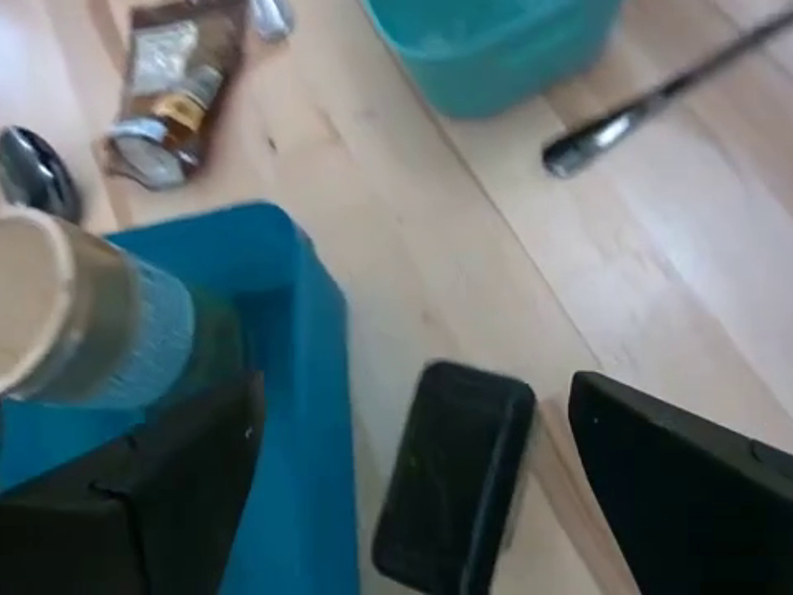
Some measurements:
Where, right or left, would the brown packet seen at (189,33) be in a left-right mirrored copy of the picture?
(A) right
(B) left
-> A
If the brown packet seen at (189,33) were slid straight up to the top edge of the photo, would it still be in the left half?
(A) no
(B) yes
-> B
